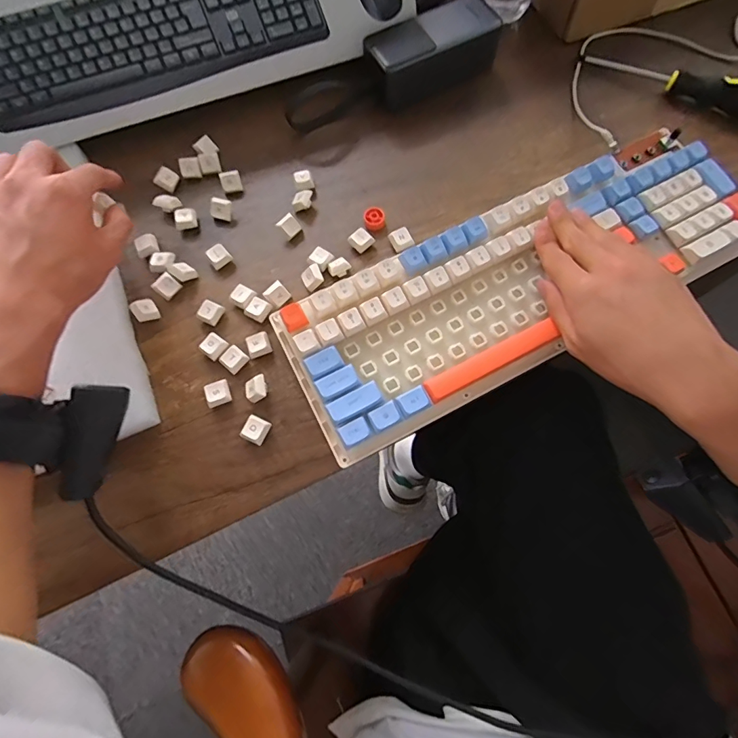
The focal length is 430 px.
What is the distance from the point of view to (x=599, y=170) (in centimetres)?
35.3

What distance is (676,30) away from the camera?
0.440 meters

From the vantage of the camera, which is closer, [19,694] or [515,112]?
[19,694]

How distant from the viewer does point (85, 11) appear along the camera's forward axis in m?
0.348

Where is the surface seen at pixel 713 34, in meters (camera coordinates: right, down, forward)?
(0.373, -0.362, 0.440)

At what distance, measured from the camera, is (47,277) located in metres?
0.270

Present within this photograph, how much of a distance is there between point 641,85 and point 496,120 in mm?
156

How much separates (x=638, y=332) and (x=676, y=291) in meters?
0.039

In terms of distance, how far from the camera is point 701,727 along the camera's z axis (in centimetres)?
35.3

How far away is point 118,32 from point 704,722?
2.456ft

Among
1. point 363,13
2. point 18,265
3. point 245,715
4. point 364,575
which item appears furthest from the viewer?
point 364,575

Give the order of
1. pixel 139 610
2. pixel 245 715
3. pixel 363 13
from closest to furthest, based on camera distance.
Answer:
pixel 245 715, pixel 363 13, pixel 139 610

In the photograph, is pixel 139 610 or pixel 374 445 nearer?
pixel 374 445

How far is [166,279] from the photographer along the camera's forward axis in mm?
367

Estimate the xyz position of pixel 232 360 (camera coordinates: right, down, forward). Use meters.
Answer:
(-0.108, -0.008, 0.346)

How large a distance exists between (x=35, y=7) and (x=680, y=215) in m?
0.550

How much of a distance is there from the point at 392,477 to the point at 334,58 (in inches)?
24.44

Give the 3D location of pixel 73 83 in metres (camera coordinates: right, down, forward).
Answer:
(-0.261, -0.253, 0.377)

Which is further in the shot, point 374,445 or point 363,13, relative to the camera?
point 363,13

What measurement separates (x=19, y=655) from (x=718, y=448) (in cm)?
38.2

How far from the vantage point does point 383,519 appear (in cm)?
102.4

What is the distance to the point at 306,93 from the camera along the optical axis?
0.398 meters

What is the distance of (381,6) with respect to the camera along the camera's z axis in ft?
1.297
